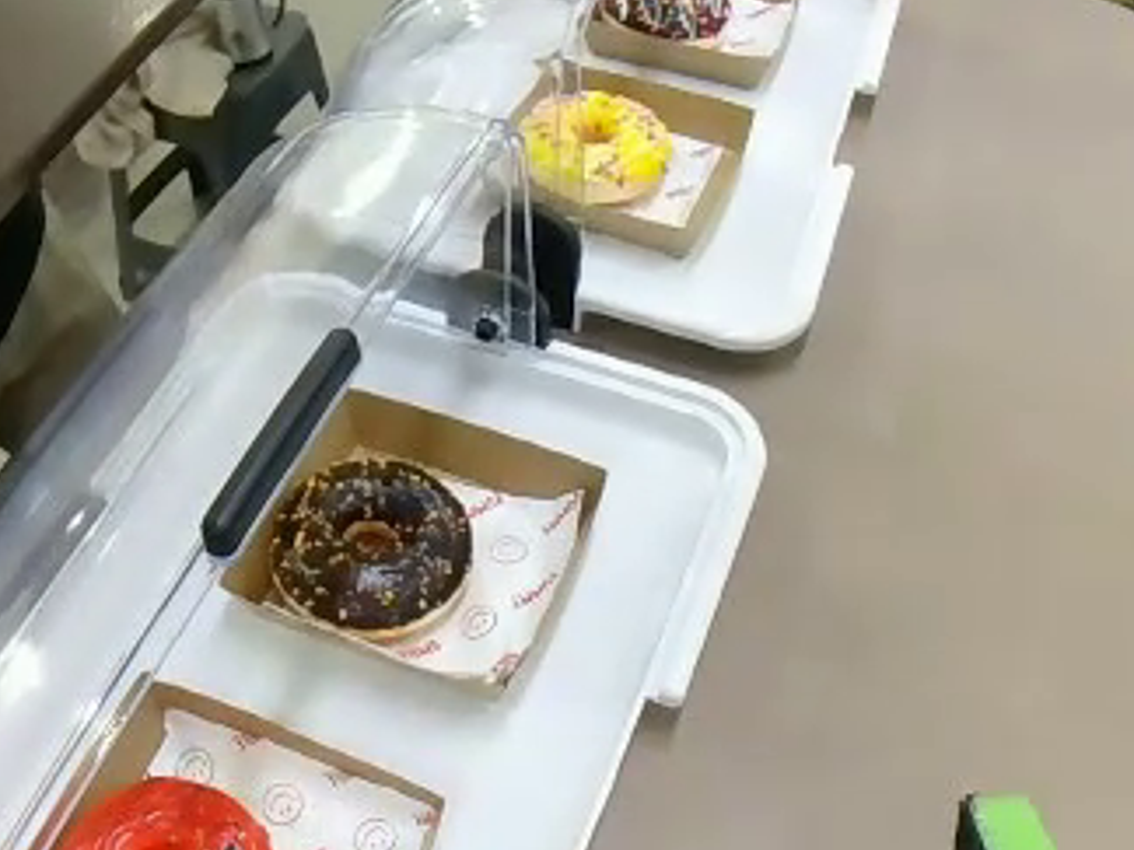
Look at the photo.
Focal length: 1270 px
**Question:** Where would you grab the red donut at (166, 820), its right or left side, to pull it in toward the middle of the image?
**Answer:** right

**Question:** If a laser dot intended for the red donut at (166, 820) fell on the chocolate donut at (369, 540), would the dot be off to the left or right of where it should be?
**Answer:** right

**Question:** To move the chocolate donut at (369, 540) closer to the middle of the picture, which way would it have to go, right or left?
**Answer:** right

